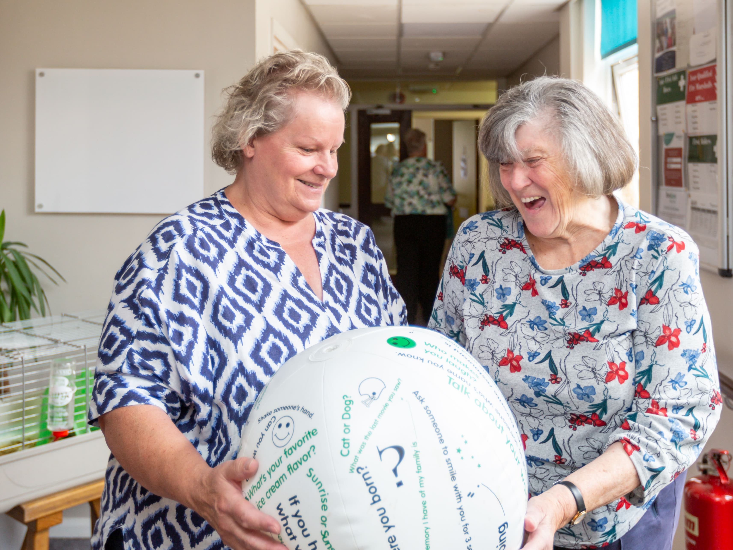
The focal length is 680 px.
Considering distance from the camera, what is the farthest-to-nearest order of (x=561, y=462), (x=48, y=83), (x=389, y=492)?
(x=48, y=83)
(x=561, y=462)
(x=389, y=492)

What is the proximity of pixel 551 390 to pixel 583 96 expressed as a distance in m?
0.57

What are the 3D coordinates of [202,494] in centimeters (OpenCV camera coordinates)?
(-22, 29, 90)

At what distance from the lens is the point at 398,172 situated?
665cm

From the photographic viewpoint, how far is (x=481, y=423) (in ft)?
2.80

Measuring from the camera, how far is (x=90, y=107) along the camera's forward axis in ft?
12.1

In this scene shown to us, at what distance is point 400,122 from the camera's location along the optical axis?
8.38 metres

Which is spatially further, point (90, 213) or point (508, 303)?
point (90, 213)

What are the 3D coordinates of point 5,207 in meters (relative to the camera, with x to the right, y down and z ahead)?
(-2.00, -0.37, 3.69)

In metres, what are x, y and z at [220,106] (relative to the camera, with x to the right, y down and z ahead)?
(-0.83, -0.96, 3.82)

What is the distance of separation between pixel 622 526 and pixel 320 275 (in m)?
0.75

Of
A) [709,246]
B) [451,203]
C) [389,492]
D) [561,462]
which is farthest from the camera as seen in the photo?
[451,203]

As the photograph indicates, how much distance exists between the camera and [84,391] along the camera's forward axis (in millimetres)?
2361

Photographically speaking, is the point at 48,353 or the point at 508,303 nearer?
the point at 508,303

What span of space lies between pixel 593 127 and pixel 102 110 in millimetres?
3100

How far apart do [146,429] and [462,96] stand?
1128 cm

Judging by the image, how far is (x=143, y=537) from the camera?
1.16 metres

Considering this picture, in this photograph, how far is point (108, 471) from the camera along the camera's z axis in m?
1.24

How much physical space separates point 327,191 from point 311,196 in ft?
21.6

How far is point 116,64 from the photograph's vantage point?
12.1 ft

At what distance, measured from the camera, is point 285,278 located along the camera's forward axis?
4.02ft

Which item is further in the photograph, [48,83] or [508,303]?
[48,83]

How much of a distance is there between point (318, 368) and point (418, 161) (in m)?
5.94
